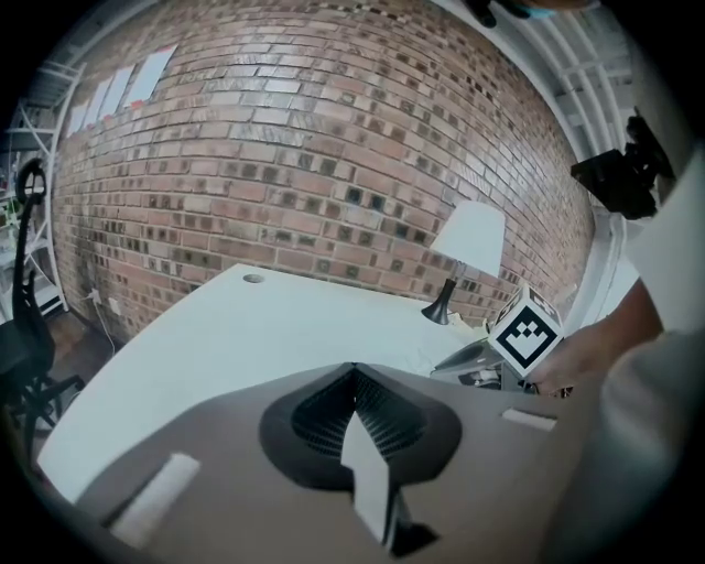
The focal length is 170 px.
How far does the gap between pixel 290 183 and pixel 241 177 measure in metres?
0.153

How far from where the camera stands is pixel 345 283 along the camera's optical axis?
572 mm

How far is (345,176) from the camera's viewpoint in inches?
17.71

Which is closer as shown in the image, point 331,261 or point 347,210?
point 347,210

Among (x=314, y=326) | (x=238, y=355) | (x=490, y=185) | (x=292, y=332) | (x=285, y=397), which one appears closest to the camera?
(x=285, y=397)

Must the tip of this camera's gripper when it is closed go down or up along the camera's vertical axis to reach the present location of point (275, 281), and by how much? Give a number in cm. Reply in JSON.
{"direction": "up", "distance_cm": 5.3}

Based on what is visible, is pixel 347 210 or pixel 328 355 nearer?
pixel 328 355

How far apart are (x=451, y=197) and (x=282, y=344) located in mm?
685

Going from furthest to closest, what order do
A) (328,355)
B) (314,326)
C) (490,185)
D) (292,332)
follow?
(490,185) → (314,326) → (292,332) → (328,355)

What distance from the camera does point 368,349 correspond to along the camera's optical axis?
285mm

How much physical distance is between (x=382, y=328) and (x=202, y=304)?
14.76 inches

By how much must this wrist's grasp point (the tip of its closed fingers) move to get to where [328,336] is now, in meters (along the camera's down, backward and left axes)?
(0.047, -0.180, 0.051)

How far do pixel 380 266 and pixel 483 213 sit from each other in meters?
0.350

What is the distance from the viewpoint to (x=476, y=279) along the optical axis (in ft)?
2.225

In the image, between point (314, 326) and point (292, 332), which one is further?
point (314, 326)

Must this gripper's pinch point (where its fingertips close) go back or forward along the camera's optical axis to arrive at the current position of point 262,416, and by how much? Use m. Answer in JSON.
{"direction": "back", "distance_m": 0.062}

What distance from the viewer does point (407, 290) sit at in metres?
0.628

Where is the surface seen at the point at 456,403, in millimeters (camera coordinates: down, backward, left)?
(53, -55, -45)

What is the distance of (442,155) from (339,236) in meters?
0.470

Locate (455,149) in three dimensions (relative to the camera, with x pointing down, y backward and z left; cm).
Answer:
(-48.8, -45.8, -37.9)

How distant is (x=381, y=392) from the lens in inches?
3.03

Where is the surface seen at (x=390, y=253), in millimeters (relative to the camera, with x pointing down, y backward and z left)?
(-95, -562, -131)

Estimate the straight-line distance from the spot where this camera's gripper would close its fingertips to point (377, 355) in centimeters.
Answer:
18.7

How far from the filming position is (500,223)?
338mm

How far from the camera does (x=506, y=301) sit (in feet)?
2.601

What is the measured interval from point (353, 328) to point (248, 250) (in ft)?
1.346

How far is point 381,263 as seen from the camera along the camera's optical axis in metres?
0.569
